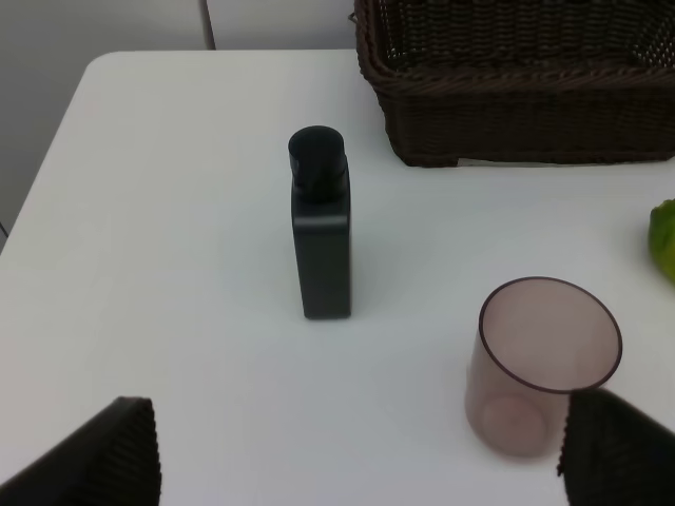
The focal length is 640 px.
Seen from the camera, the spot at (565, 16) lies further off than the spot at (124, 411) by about 47.7 cm.
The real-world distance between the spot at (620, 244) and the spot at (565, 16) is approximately 23.8 cm.
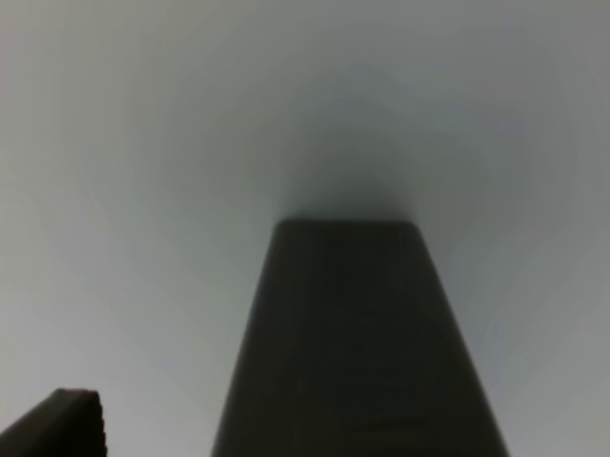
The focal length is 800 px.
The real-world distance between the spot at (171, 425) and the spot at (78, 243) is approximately 4.6 cm.
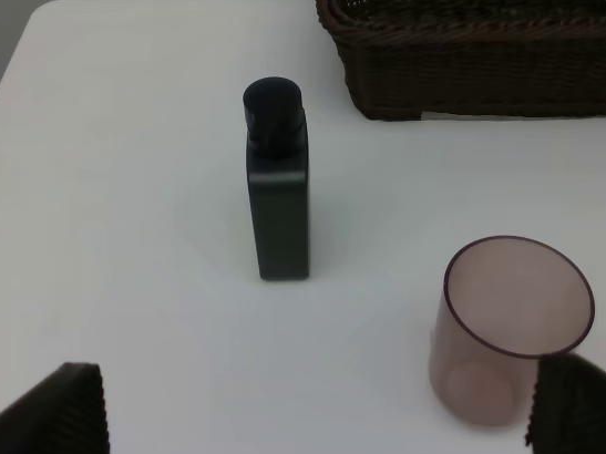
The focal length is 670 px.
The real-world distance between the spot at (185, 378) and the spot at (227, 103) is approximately 24.4 cm.
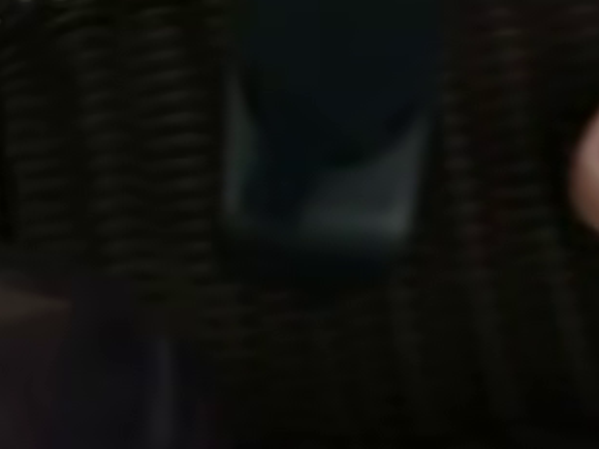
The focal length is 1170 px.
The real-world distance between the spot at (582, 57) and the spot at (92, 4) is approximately 12.7 cm.
